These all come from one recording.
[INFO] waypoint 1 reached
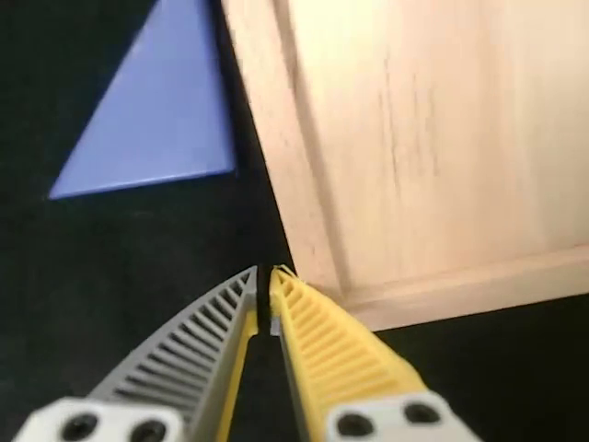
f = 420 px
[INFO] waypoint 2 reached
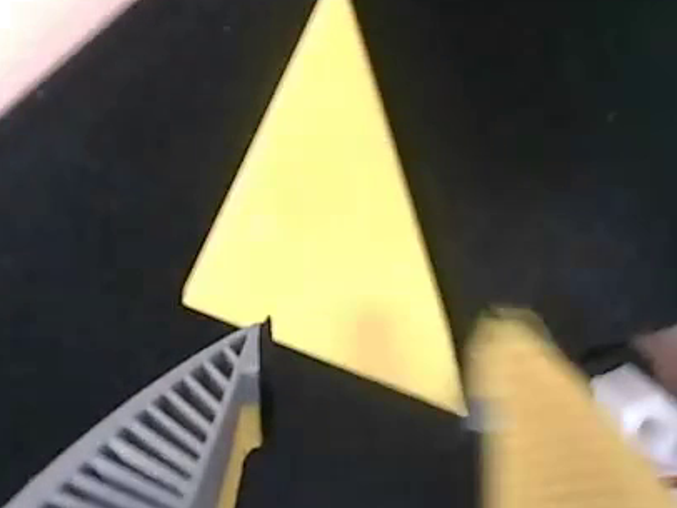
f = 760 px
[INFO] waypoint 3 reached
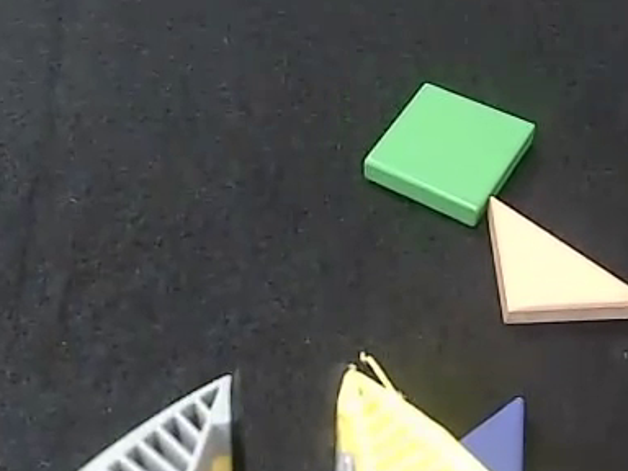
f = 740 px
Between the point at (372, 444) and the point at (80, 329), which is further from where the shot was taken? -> the point at (80, 329)
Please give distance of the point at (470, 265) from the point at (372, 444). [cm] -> 9.3 cm
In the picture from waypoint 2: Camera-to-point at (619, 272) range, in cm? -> 16.9 cm
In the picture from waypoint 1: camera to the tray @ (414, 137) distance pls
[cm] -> 10.7 cm
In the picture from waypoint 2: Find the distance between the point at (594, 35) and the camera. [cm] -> 15.3 cm
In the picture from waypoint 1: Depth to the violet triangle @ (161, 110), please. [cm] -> 10.4 cm
